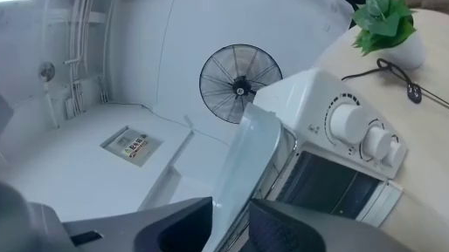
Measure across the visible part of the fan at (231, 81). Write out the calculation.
True span ≈ 72.2 cm
Opposite edges: (207, 107), (263, 50)
Span in the image = √((263 - 207)² + (107 - 50)²) = 80 px
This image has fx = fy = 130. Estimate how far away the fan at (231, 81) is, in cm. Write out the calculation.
Depth = focal length × true span / span in the image = 130 × 72.2 / 80 = 117.3 cm
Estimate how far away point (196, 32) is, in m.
1.272
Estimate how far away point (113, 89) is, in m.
1.651
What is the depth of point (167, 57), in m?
1.439
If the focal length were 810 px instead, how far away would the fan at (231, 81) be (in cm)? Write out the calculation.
Depth = focal length × true span / span in the image = 810 × 72.2 / 80 = 731.0 cm
